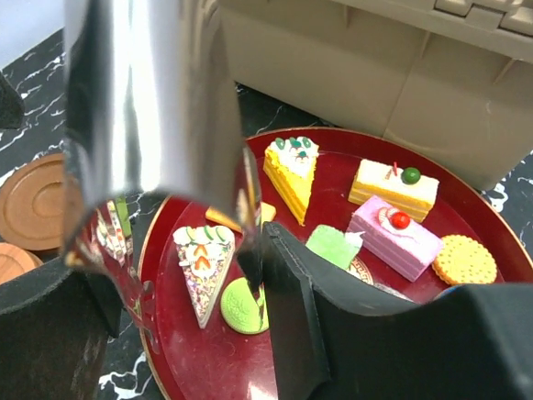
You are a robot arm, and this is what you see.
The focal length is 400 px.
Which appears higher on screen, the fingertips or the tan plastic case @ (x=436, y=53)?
the tan plastic case @ (x=436, y=53)
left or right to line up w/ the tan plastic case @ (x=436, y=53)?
right
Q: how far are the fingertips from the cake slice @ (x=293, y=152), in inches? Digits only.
8.7
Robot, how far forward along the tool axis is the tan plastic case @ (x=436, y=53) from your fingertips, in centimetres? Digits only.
17.7
